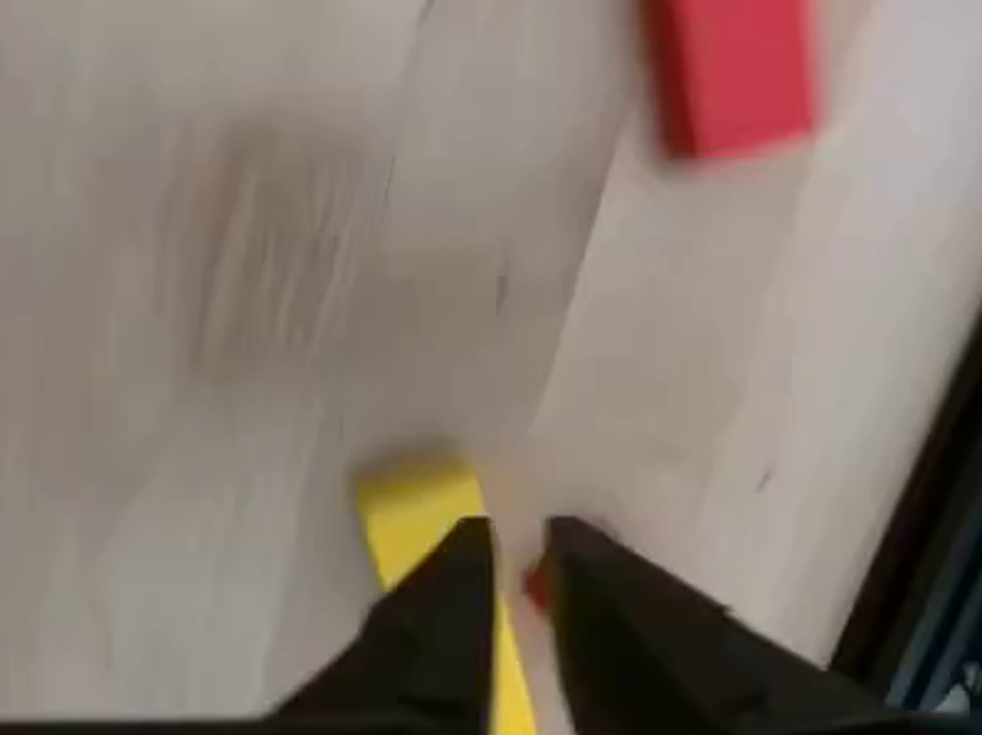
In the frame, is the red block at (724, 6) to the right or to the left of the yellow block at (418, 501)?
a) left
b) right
b
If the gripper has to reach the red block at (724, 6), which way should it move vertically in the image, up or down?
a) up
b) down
a
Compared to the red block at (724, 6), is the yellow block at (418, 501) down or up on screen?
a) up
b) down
b
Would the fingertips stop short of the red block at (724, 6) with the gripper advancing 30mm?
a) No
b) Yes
b
